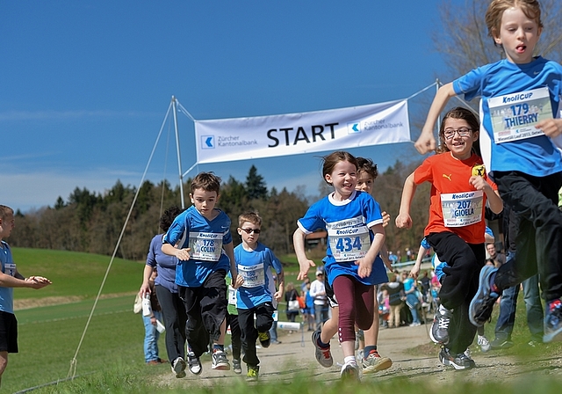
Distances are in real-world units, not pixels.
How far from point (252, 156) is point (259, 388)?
11.0 meters

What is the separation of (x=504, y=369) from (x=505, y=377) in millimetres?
881

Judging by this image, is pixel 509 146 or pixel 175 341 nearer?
pixel 509 146

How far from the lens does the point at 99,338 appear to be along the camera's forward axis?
25547 mm

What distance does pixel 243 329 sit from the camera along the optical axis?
874 centimetres

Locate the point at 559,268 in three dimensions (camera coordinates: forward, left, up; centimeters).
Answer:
(462, -178, -46)

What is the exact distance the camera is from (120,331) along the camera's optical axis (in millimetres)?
28219

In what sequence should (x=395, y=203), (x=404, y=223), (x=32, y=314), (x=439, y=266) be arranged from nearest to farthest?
(x=404, y=223) < (x=439, y=266) < (x=32, y=314) < (x=395, y=203)

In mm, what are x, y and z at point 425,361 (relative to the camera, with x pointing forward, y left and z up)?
(7953, -1585, -1807)

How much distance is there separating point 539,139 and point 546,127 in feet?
0.69

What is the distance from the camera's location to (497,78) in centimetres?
496

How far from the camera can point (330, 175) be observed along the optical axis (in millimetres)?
6594

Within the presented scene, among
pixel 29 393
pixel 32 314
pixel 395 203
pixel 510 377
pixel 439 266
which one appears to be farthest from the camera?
pixel 395 203

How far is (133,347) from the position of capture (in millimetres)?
20172

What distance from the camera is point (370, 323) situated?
21.3 feet

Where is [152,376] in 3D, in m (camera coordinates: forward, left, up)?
(8.57, 1.52, -2.12)

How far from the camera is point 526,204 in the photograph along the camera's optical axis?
4672 mm

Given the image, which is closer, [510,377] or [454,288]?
[510,377]

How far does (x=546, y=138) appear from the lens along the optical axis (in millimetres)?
4812

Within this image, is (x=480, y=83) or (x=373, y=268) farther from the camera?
(x=373, y=268)

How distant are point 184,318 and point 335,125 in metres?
6.51

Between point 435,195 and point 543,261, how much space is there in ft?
5.80

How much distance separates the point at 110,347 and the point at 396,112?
1212 cm
